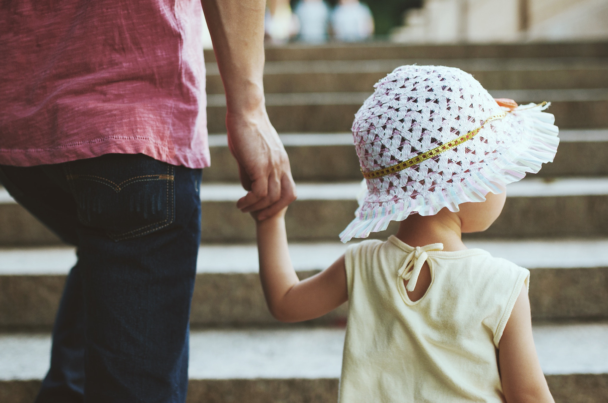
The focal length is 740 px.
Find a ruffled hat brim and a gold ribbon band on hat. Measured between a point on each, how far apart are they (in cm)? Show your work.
Ruffled hat brim: pixel (476, 181), depth ≈ 82.8 cm
Gold ribbon band on hat: pixel (429, 152), depth ≈ 83.0 cm
Difference in the image plane ≈ 6.2 cm
Depth difference = 83.0 - 82.8 = 0.2 cm
Distance = √(difference in the image plane² + depth difference²) = √(6.2² + 0.2²) = 6.2 cm
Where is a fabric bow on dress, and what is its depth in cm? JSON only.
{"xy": [416, 263], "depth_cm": 84.2}
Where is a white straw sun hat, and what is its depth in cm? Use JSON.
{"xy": [440, 144], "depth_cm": 82.7}
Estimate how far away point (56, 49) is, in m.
0.825
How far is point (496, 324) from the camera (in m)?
0.823
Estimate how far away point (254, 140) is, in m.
0.887
